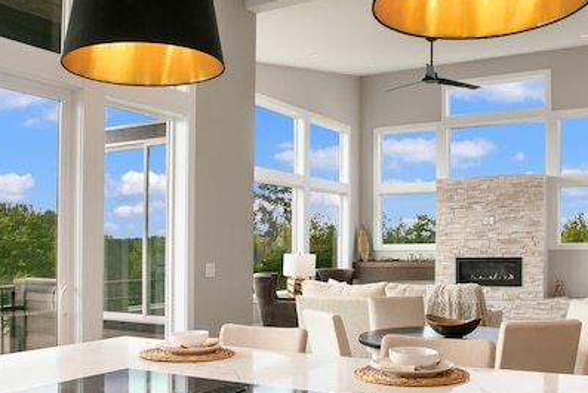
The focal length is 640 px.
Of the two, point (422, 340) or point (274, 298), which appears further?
point (274, 298)

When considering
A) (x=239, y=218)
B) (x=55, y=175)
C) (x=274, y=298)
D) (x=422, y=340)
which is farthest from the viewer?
(x=274, y=298)

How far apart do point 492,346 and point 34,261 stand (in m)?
2.86

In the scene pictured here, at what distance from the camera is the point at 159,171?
5177 mm

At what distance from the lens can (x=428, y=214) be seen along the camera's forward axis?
11721mm

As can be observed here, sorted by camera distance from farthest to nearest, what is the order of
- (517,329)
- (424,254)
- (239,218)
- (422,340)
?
(424,254) > (239,218) > (517,329) > (422,340)

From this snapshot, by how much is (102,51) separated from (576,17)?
311 inches

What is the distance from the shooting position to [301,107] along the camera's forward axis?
1051cm

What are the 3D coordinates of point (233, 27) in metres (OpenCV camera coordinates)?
(-0.55, -1.51, 5.86)

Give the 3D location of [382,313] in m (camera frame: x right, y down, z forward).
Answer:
(0.70, 0.92, 5.01)

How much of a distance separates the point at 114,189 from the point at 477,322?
2.74 meters

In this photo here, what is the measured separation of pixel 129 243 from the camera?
485cm

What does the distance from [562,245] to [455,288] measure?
457 centimetres

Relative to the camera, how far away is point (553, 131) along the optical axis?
34.2 ft

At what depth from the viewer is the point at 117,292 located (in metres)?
4.69

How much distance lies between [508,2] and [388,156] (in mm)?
10477

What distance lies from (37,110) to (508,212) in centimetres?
804

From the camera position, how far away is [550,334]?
10.0 feet

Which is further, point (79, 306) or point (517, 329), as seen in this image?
point (79, 306)

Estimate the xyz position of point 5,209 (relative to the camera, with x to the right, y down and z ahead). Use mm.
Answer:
(-1712, 81, 3804)

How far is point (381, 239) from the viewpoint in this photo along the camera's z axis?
1207cm

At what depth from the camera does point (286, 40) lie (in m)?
8.96

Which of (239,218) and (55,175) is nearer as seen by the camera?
(55,175)
